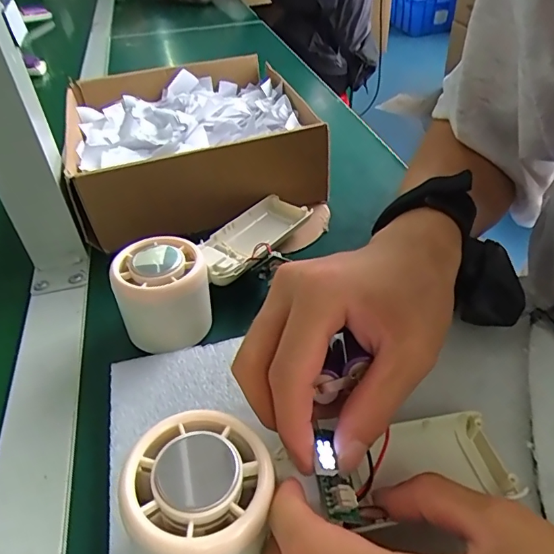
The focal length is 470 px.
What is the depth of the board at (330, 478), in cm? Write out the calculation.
Endpoints: (321, 428), (345, 523)
True size ≈ 3.8 cm
Size in pixels = √((345 - 321)² + (523 - 428)²) = 98 px
Distance from the camera = focal length × true size / size in pixels = 470 × 3.8 / 98 = 18.2 cm
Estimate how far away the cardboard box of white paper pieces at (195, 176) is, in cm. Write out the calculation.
Endpoints: (66, 181), (328, 126)
True size ≈ 25.4 cm
Size in pixels = √((328 - 66)² + (181 - 126)²) = 268 px
Distance from the camera = focal length × true size / size in pixels = 470 × 25.4 / 268 = 44.5 cm
